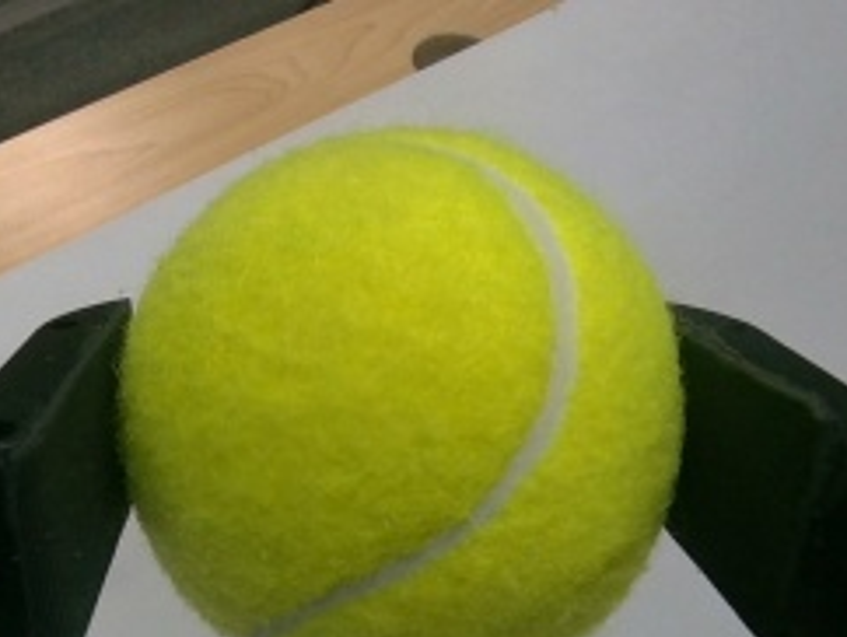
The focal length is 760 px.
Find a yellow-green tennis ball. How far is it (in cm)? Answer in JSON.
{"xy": [404, 369], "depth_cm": 7.7}
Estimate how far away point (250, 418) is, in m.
0.082
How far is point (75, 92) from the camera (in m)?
1.410
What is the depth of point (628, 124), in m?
0.371
